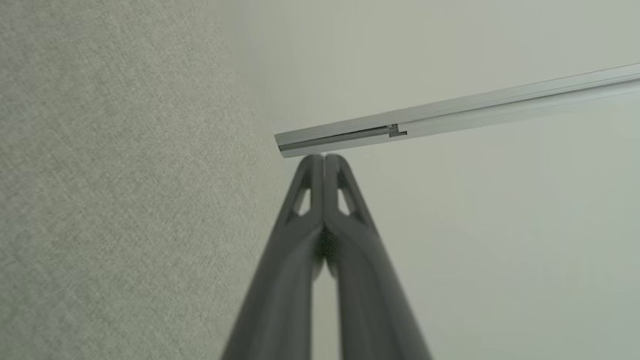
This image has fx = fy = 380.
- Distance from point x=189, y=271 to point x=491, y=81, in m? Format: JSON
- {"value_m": 0.603}
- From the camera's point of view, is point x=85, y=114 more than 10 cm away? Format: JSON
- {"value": true}
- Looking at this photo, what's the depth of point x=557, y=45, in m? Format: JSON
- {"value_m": 0.601}
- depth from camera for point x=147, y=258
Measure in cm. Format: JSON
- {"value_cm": 21.4}
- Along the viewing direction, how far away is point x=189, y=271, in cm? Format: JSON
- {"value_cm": 24.5}
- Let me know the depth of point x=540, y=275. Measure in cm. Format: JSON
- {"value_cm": 87.3}
